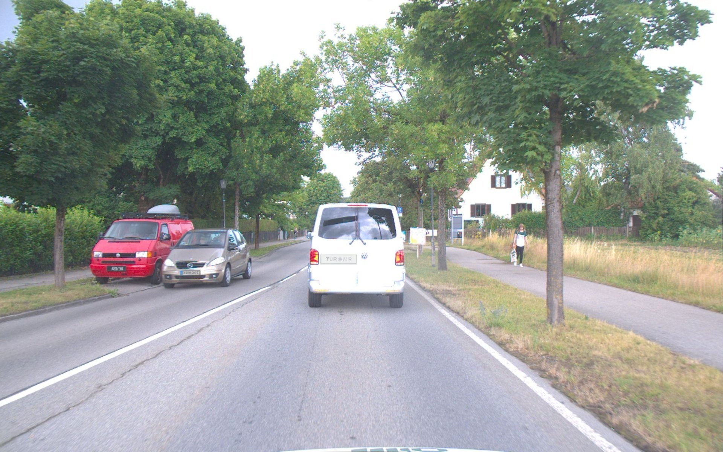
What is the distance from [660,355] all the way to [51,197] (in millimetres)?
12062

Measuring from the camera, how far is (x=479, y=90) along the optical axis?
370 inches

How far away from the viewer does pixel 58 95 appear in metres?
13.7

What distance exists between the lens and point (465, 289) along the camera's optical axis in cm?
1506

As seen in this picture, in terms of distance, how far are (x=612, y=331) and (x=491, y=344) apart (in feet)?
6.46

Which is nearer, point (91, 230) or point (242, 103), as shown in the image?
point (91, 230)

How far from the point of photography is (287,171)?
3417cm

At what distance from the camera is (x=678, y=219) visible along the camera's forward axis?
4934 cm

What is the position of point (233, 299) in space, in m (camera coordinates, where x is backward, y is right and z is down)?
(-13.39, -2.95, 1.61)

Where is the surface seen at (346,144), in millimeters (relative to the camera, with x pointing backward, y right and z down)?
(-20519, -702, -2515)

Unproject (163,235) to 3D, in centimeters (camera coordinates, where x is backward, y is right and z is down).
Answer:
(-1911, -640, 41)

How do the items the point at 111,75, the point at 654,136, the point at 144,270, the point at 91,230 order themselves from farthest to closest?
the point at 654,136
the point at 91,230
the point at 144,270
the point at 111,75

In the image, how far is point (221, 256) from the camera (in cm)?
1708

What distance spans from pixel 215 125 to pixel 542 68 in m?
26.5

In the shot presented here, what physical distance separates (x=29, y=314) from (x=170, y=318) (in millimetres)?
3189

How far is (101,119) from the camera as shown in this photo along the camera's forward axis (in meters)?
13.8

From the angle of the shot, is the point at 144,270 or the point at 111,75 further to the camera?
the point at 144,270

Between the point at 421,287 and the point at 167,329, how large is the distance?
27.1 feet

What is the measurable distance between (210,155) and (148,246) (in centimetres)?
1498

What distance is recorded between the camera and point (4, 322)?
35.6 feet

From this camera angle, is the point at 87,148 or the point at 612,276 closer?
the point at 87,148

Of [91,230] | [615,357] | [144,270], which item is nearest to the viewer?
[615,357]

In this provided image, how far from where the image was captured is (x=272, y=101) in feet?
107
